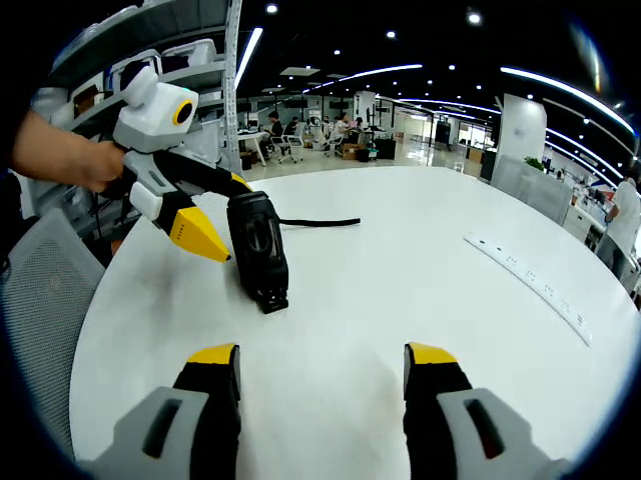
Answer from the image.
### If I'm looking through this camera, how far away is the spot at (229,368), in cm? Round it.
11 cm.

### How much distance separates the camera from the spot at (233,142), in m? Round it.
0.82 m.

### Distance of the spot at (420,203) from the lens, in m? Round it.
0.41 m.

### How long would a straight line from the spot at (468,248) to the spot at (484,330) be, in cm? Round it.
15 cm.

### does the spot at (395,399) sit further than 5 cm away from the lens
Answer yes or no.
Yes.

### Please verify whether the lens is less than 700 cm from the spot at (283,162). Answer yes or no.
Yes.

